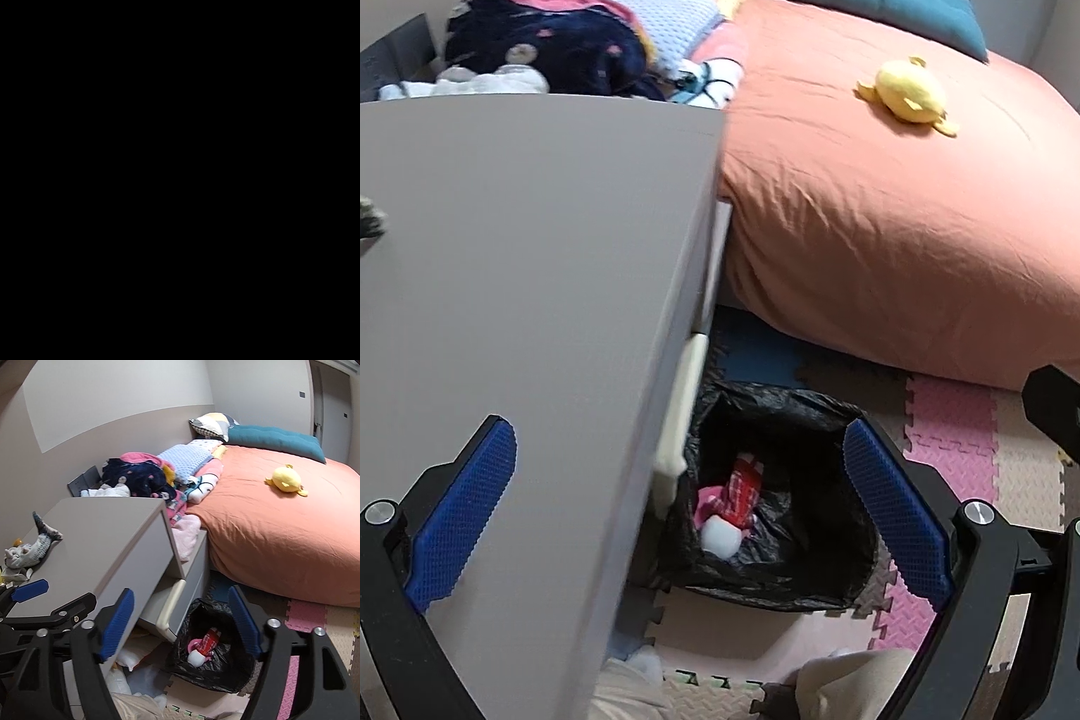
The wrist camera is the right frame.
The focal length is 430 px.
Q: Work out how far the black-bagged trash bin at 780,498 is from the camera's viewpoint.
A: 85.6 centimeters
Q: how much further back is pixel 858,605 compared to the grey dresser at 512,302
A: 59.3 centimeters
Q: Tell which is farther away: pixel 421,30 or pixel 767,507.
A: pixel 767,507
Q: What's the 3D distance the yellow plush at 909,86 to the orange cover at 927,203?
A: 32.5 centimeters
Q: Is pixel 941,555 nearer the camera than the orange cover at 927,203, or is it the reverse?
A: pixel 941,555
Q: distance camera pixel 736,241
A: 76.4 centimeters
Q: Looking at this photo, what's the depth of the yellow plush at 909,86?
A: 77.1 centimeters
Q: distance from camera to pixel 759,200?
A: 69.8 centimeters
